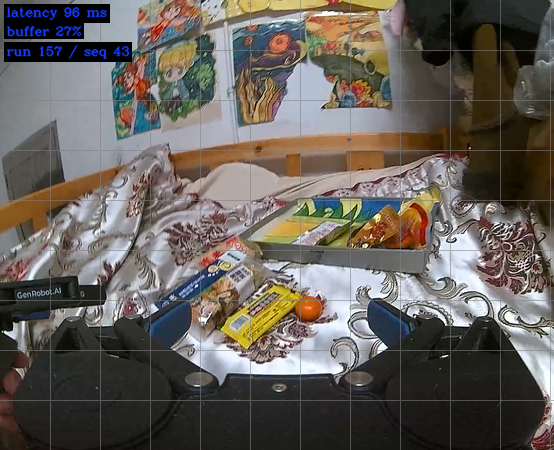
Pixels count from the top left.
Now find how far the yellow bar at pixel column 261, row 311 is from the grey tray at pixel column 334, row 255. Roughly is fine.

Approx. 14 cm

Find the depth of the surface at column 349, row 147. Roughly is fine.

Approx. 79 cm

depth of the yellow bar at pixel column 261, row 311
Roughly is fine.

Approx. 33 cm

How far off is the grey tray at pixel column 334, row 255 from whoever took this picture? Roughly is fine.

Approx. 40 cm

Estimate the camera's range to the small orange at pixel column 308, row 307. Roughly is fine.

Approx. 33 cm

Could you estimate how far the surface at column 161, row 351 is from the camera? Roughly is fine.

Approx. 6 cm

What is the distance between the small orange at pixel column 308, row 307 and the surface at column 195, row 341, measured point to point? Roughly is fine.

Approx. 15 cm

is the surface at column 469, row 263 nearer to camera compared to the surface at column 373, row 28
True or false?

True

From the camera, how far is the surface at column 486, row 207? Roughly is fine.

Approx. 39 cm

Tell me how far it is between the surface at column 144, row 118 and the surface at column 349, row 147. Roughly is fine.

Approx. 78 cm

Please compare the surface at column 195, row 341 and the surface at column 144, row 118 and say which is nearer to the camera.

The surface at column 195, row 341

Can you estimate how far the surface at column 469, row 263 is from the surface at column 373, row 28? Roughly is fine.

Approx. 80 cm

